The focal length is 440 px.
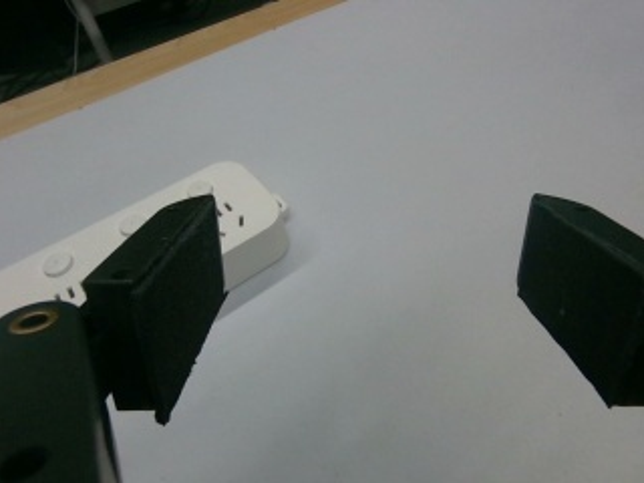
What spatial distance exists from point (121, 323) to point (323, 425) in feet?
0.50

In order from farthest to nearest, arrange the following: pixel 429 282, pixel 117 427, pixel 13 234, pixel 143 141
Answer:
pixel 143 141 > pixel 13 234 > pixel 429 282 > pixel 117 427

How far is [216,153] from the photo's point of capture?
0.34 meters

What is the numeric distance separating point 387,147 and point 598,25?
28.3 cm

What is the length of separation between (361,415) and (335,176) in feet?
0.55

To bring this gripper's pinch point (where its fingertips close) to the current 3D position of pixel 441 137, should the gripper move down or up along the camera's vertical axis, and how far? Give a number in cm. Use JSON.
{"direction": "up", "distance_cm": 7.4}

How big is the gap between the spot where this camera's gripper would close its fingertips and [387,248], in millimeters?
161

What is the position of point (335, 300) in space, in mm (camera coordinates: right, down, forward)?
(8, 33, 245)

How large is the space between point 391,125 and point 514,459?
0.25 metres

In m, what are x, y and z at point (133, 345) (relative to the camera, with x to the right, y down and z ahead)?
(-0.031, 0.017, 0.074)

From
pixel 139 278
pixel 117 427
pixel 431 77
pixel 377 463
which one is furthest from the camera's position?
pixel 431 77

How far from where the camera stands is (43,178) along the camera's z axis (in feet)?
1.10

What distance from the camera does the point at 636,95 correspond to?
34.1 cm

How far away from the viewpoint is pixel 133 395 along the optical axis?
78mm

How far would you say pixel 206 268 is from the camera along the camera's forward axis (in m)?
0.10

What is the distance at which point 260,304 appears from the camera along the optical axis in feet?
0.81

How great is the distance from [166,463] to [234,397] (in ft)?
0.13

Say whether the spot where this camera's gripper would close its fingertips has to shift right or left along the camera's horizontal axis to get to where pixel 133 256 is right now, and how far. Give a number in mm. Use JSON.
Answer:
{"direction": "left", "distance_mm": 44}

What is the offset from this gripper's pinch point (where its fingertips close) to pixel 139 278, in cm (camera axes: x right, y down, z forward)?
(-4.0, 1.1, -3.3)

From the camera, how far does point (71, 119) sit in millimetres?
382

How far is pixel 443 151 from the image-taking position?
0.32 meters

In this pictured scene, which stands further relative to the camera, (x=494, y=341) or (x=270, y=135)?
(x=270, y=135)

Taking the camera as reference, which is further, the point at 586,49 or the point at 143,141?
the point at 586,49

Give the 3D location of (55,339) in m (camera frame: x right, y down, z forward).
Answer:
(-0.040, 0.015, 0.068)

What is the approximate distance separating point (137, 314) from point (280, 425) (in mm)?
151

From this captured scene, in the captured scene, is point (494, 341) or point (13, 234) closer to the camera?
point (494, 341)

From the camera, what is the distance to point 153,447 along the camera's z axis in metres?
0.20
